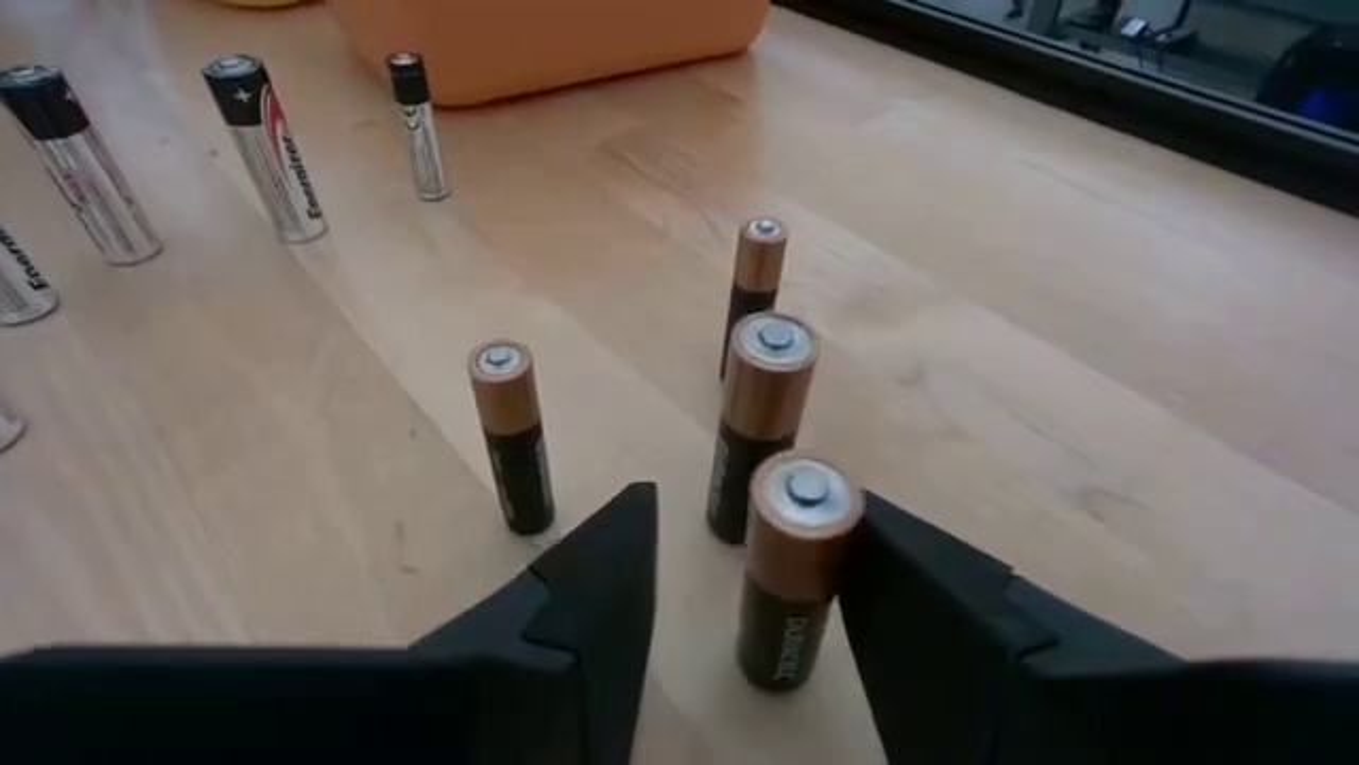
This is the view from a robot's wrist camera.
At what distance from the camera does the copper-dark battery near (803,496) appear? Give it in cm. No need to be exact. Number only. 9
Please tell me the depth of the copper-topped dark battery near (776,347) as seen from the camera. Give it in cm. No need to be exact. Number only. 11
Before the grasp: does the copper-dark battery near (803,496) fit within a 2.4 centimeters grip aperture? Yes
